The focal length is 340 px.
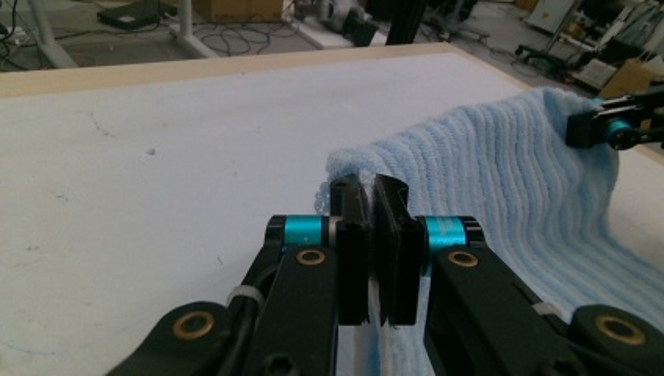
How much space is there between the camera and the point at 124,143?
9.03 inches

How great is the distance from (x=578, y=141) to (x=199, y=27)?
7.086 feet

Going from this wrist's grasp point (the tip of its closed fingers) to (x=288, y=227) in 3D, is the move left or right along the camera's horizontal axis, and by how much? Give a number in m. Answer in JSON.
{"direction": "left", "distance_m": 0.021}

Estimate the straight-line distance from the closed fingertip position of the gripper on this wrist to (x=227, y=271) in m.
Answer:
0.10

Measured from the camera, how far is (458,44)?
2997 mm

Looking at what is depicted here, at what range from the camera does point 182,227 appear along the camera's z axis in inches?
7.48

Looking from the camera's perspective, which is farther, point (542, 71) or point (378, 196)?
point (542, 71)

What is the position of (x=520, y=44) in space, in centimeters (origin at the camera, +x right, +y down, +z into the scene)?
(185.2, -138.5, 328.1)

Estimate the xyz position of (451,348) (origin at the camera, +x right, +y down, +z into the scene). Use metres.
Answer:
(0.025, 0.033, 0.068)

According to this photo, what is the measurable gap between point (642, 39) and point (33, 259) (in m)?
4.04

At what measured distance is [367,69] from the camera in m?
0.42

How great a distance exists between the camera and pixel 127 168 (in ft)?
0.70

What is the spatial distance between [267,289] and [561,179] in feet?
0.76

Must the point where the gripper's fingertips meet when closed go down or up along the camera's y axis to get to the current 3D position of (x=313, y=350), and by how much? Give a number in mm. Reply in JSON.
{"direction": "down", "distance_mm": 17}

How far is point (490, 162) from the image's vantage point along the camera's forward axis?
0.671 ft

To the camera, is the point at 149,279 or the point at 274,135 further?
the point at 274,135

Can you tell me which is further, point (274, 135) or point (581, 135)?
point (274, 135)

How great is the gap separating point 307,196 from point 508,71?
10.210 ft

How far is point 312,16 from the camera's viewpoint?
2.32 meters

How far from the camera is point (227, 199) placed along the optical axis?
0.21 m

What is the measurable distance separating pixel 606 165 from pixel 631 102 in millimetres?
44

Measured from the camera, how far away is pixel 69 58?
4.350 ft

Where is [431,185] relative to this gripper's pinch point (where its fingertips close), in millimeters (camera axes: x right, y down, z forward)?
(42, -7, 66)

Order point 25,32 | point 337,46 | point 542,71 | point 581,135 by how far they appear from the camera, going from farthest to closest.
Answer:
point 542,71, point 337,46, point 25,32, point 581,135

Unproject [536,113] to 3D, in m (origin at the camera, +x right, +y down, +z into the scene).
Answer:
(0.132, -0.047, 0.217)

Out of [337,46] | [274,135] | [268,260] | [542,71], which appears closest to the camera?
[268,260]
